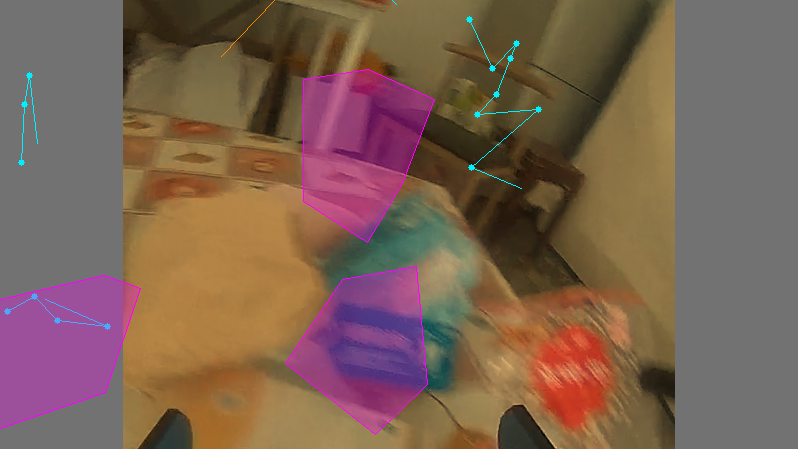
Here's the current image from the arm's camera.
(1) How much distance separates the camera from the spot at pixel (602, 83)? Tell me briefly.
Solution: Maybe 1.985 metres.
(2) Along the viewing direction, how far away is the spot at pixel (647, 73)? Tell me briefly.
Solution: Its depth is about 1.709 metres.
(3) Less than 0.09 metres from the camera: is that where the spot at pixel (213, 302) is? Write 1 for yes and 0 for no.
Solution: 0
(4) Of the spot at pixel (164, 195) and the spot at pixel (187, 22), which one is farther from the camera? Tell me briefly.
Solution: Probably the spot at pixel (187, 22).
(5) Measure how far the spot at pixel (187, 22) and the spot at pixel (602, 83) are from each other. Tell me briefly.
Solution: Close to 2.112 metres.
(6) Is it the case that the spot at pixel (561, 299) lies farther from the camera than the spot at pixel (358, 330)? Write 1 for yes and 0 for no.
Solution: 1
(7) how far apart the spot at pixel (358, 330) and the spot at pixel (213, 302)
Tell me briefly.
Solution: ~0.095 metres
